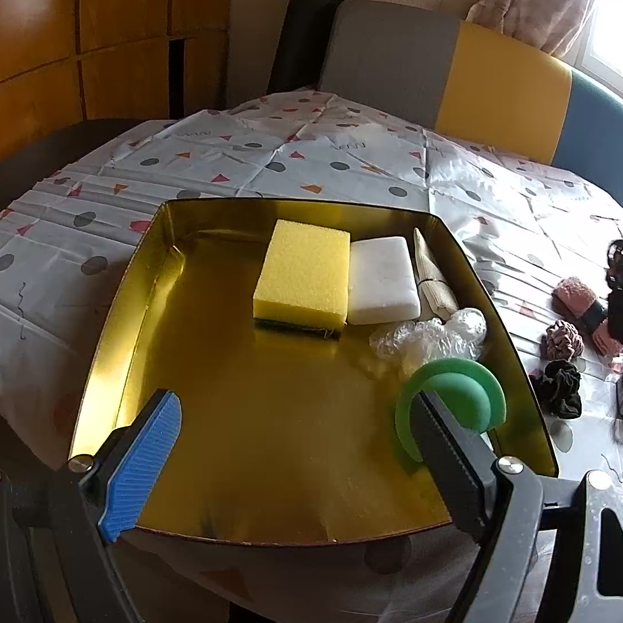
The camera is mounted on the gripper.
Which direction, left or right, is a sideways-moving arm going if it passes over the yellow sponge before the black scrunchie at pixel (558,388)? right
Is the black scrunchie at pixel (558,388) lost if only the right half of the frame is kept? no
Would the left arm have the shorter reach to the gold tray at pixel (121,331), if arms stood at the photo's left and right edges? yes
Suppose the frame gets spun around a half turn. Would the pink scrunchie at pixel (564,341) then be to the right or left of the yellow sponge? left
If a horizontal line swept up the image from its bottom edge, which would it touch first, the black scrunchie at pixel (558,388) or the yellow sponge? the black scrunchie
